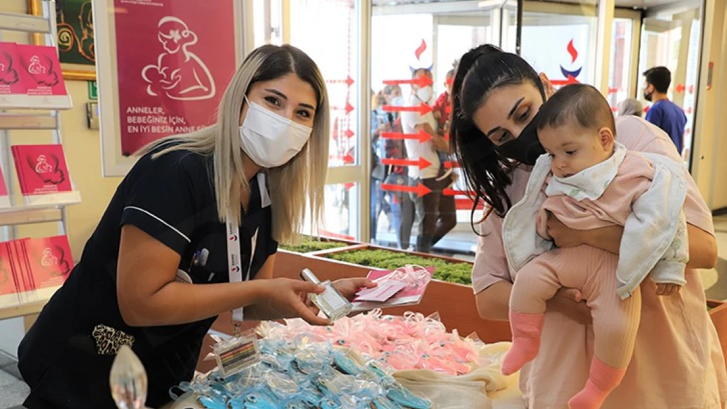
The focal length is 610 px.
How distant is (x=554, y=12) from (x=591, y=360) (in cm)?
518

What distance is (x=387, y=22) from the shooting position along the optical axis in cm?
573

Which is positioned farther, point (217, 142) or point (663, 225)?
point (217, 142)

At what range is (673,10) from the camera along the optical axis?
8680mm

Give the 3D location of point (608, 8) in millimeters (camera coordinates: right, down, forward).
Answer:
(2382, -1905, 5941)

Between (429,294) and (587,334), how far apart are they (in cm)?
140

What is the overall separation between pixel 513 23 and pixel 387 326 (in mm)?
3900

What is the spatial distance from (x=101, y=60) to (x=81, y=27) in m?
2.03

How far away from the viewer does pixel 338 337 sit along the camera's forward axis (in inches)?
89.7

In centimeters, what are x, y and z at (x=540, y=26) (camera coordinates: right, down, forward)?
(171, -171, 588)

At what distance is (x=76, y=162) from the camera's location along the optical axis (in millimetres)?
4590

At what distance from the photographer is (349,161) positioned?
558 centimetres

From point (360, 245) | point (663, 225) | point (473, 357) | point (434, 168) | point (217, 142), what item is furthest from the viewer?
point (434, 168)

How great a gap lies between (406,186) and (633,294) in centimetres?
458

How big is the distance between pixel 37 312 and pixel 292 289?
172 centimetres

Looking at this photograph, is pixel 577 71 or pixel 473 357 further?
pixel 577 71

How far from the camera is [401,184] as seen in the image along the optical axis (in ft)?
19.0

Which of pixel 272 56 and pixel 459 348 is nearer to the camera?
pixel 272 56

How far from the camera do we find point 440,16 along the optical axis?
577 centimetres

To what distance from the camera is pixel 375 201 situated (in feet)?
19.1

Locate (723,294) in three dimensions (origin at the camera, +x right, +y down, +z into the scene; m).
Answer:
(2.91, 0.73, 4.94)

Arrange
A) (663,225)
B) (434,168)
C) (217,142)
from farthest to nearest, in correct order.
(434,168)
(217,142)
(663,225)

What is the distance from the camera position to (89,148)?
4.65m
